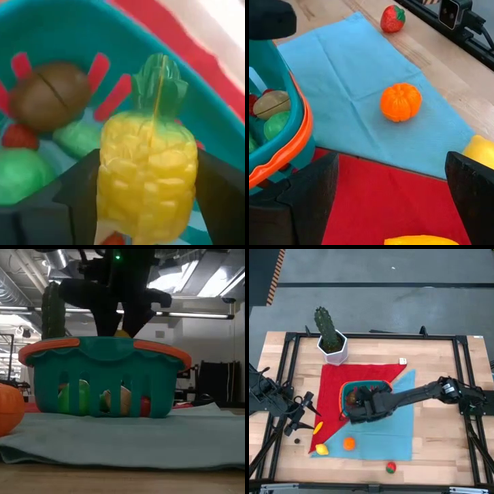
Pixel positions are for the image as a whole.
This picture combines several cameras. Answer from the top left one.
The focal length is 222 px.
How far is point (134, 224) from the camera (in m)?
0.083
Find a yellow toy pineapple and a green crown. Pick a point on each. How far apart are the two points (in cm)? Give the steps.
Yellow toy pineapple: at (147, 169), depth ≈ 8.1 cm
Green crown: at (159, 81), depth ≈ 9.2 cm
Offset in the image plane ≈ 3.5 cm
Depth offset = 9.2 − 8.1 = 1.1 cm
Distance = √(offset in the image plane² + depth offset²) = √(3.5² + 1.1²) = 3.7 cm
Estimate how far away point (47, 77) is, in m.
0.170
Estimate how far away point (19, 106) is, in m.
0.168
